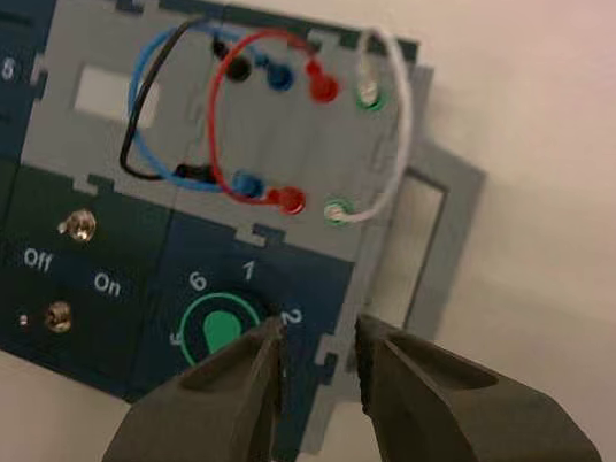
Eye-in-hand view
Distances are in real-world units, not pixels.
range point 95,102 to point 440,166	0.19 m
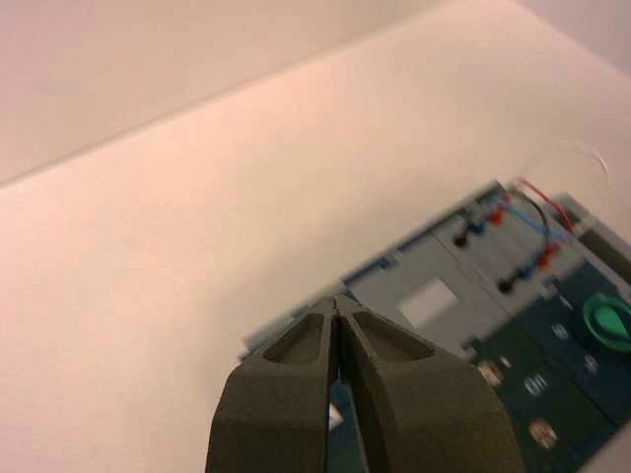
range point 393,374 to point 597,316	0.34 m
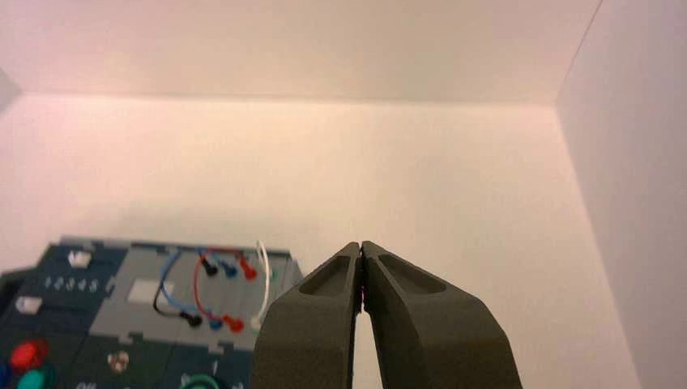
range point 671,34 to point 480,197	0.27 m
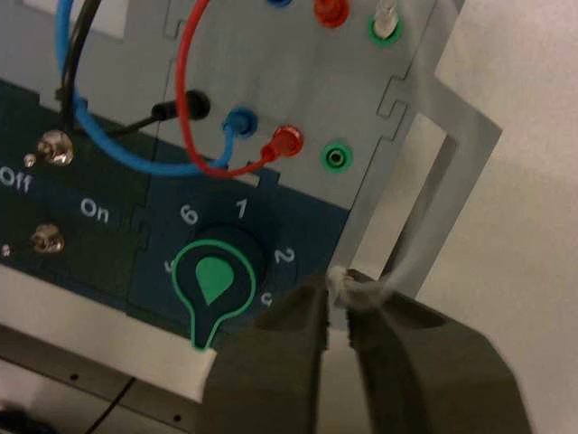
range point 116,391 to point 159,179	0.29 m
